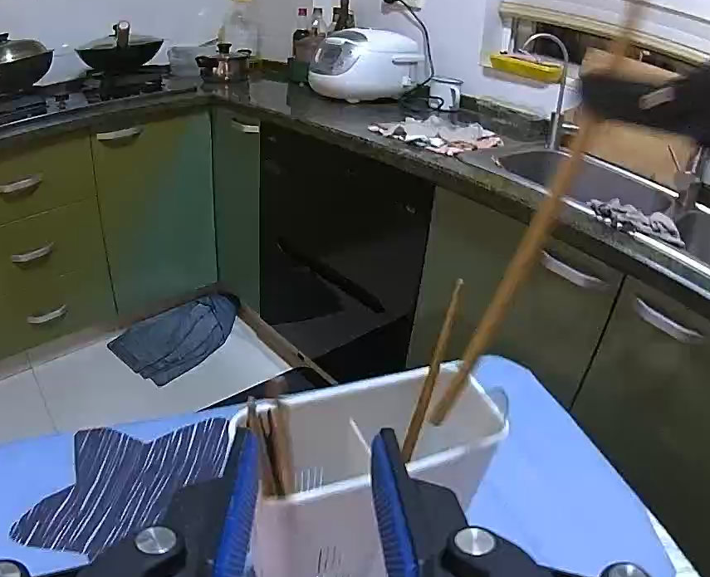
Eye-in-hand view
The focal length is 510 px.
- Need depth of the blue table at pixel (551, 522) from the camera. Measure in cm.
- 38.3 centimetres
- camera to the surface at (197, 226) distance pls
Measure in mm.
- 1685 millimetres
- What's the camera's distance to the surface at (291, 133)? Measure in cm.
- 124.5 centimetres
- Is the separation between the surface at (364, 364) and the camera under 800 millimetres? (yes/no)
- no
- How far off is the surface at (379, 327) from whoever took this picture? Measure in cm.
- 123.4 centimetres
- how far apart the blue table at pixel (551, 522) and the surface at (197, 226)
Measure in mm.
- 1540 millimetres
